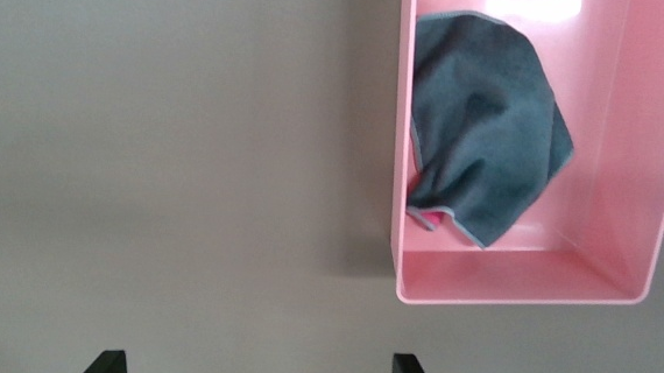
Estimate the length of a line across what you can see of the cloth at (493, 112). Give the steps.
Actual size ~ 23.9 cm
Edge pixels: (486, 246), (498, 20)
Size in pixels = sqrt((498 - 486)**2 + (246 - 20)**2) = 226 px
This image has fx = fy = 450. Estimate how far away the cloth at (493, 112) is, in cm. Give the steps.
Distance from the camera = focal length * actual size / size in pixels = 450 * 23.9 / 226 = 47.6 cm
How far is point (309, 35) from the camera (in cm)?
46.5
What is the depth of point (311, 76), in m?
0.48
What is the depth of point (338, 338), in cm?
58.1
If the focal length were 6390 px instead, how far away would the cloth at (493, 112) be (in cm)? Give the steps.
Distance from the camera = focal length * actual size / size in pixels = 6390 * 23.9 / 226 = 675.8 cm
